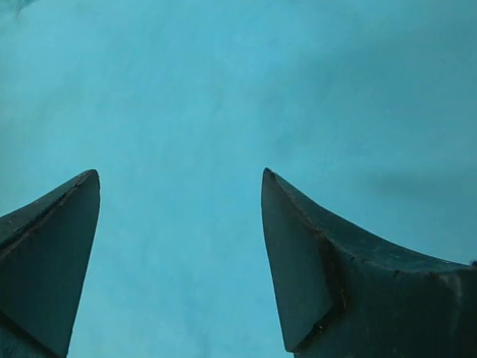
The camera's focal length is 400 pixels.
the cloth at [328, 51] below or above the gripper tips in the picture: above
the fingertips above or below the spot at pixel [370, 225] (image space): above
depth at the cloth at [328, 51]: 0.26 metres
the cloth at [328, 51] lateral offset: right by 0.09 metres
